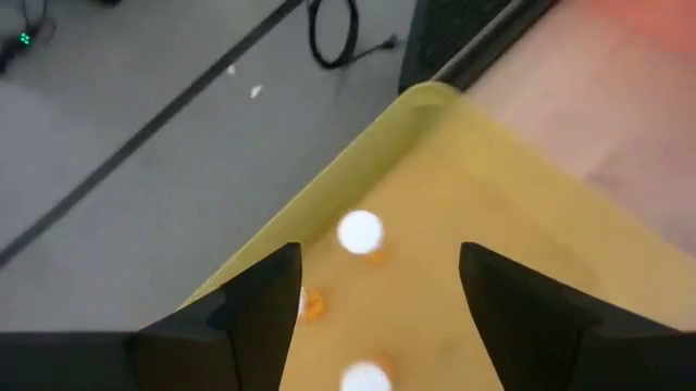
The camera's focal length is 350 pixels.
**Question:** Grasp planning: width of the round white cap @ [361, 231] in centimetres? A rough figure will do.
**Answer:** 3

